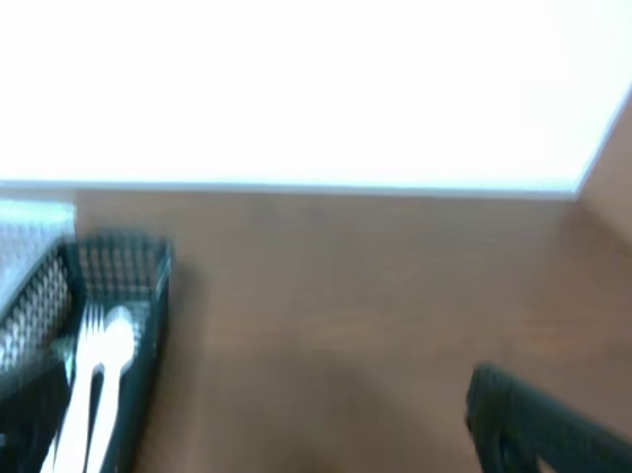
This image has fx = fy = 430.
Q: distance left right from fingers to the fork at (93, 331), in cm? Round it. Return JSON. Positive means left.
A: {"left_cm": 18}
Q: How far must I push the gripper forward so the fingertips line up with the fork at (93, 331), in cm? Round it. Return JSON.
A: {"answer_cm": 28}
